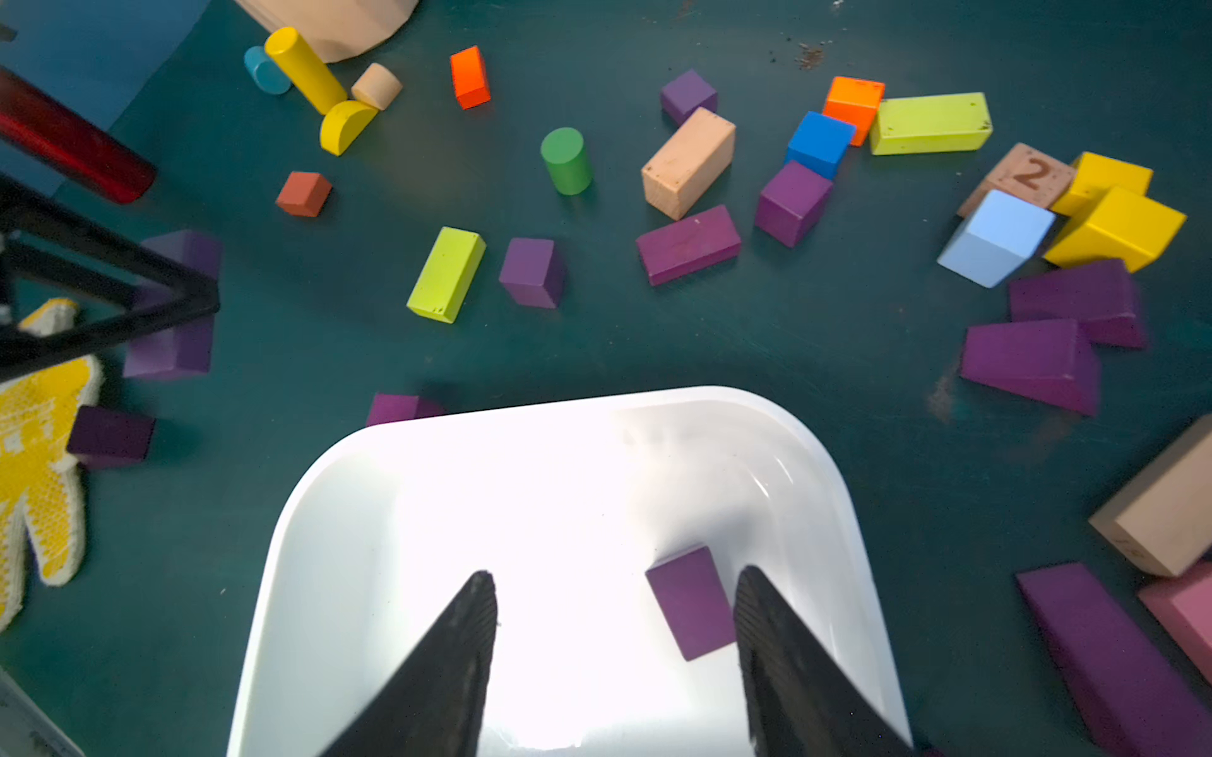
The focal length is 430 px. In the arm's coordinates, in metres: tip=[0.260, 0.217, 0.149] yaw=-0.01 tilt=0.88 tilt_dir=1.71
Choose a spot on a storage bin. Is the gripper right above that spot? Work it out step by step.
Storage bin: pixel (460, 472)
Where the gripper would land: (649, 579)
Error right in the picture ≈ -0.110 m
Error up in the picture ≈ 0.050 m
Picture right, in the arm's axes = (cos(yaw), sin(yaw)) = (cos(-0.01), sin(-0.01)) = (1.000, -0.010)
Picture up, in the arm's axes = (-sin(yaw), cos(yaw)) = (0.010, 1.000)
Move = error right * picture right + error up * picture up = -0.110 * (1.000, -0.010) + 0.050 * (0.010, 1.000) = (-0.110, 0.051) m
Target = tip + move = (0.260, 0.217) + (-0.110, 0.051) = (0.150, 0.268) m
Length of the move = sqrt((-0.110)^2 + 0.051^2) = 0.121 m
Lined up (within 0.02 m)? 0.121 >= 0.02, so no
